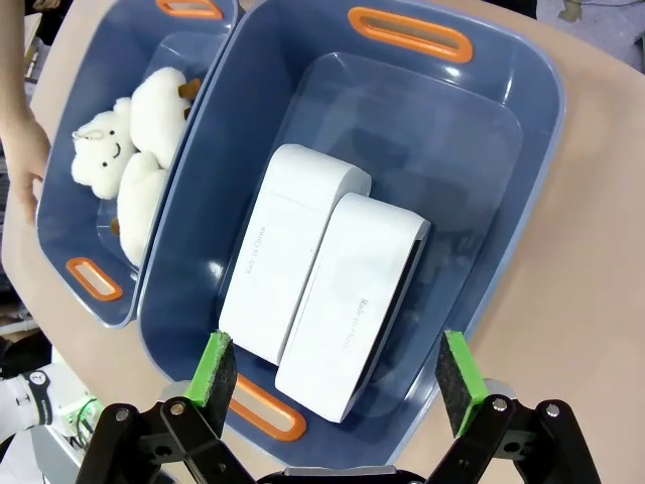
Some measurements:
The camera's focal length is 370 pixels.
Checking: how far is the spot at pixel [195, 402] from my camera right now? Measure in mm.
97mm

How far is the spot at pixel [239, 450] beyond the spot at pixel [431, 262] as seen from the camera? Measure in mm.
78mm

So which is further, the spot at pixel [534, 127] or the spot at pixel [98, 297]?
The spot at pixel [98, 297]

